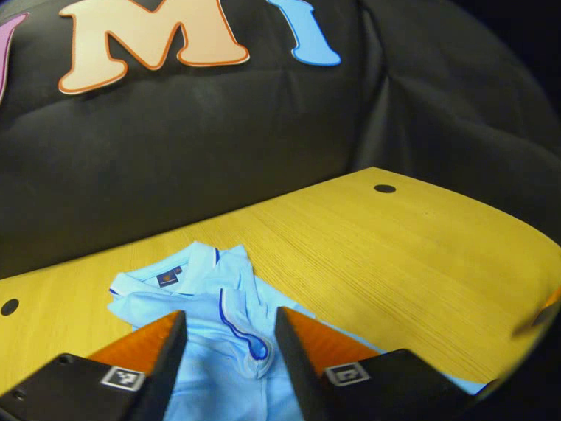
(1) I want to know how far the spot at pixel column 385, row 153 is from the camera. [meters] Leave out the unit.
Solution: 0.63
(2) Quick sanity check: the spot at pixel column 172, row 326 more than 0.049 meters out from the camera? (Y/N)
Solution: Y
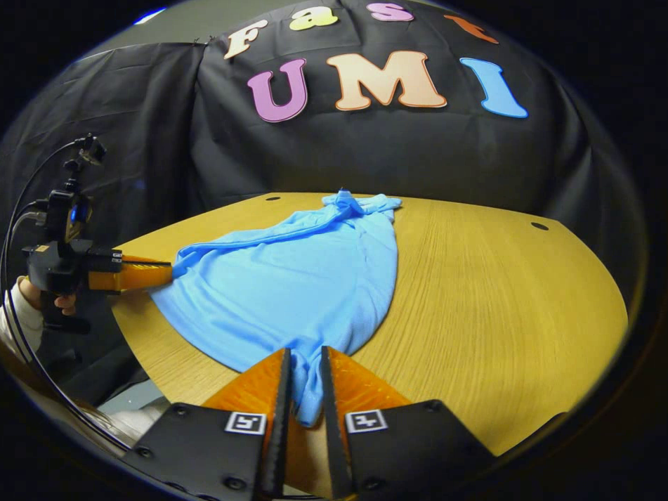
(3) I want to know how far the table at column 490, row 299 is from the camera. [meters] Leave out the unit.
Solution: 0.18
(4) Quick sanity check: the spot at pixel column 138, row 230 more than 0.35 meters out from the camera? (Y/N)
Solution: Y
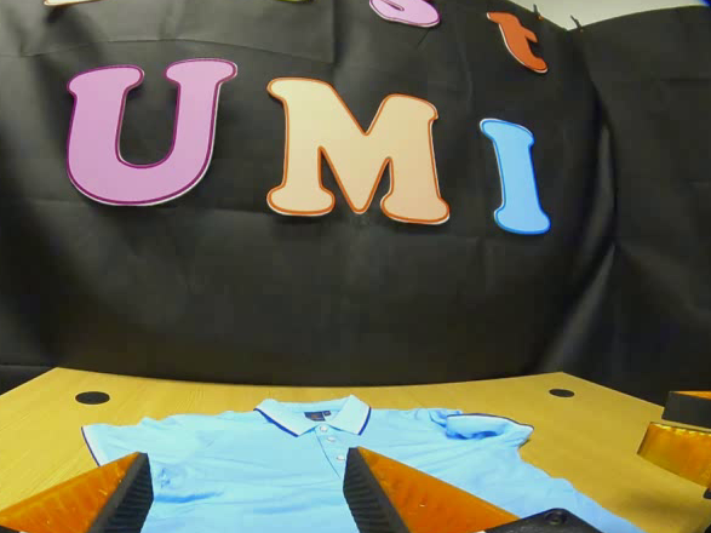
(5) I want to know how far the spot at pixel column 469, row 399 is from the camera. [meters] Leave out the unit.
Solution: 0.59
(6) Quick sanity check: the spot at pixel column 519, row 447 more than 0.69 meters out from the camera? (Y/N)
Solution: N
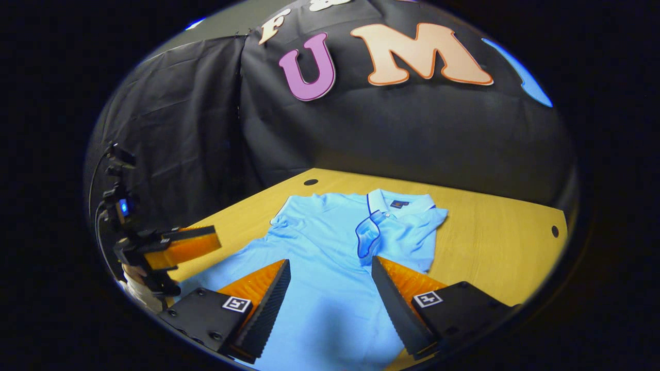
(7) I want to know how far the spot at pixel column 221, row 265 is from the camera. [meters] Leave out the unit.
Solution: 0.26
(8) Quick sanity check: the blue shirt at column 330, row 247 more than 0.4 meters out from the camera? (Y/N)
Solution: N
